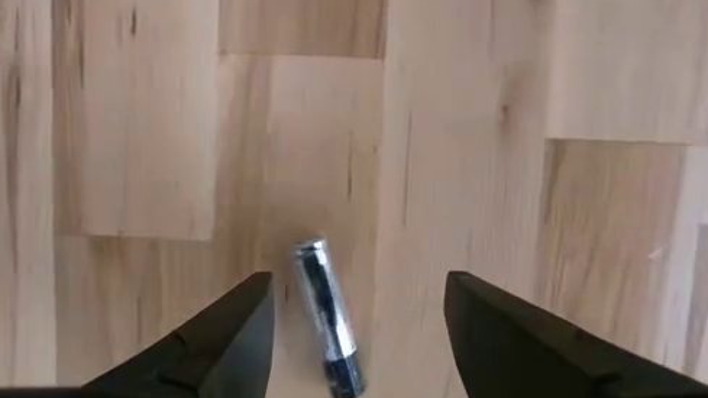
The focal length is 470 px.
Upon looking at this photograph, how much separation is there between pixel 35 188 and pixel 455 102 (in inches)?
4.52

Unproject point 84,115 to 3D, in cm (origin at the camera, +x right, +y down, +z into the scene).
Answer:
(-7.1, -2.2, 12.0)

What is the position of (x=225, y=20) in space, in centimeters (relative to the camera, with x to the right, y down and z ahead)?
(-3.4, -4.6, 12.2)

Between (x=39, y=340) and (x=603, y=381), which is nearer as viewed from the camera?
(x=603, y=381)

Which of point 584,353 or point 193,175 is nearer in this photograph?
point 584,353

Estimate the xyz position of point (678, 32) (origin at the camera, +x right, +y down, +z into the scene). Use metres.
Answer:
(0.086, -0.044, 0.132)

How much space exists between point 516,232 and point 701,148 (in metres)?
0.055

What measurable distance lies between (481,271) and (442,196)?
0.077ft

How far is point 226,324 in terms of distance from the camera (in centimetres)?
7.4

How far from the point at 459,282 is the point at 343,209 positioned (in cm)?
4.0

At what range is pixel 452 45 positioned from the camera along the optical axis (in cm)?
12.7

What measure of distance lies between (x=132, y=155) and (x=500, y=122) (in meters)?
0.099

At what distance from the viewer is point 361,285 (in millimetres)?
129

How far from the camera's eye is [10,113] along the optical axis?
11.8 centimetres

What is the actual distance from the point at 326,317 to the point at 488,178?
0.057m

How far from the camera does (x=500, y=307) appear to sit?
0.283ft

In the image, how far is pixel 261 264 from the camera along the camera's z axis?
0.414 ft

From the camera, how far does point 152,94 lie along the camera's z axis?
0.121m

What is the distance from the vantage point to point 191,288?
125mm

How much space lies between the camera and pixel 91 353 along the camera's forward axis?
124 mm
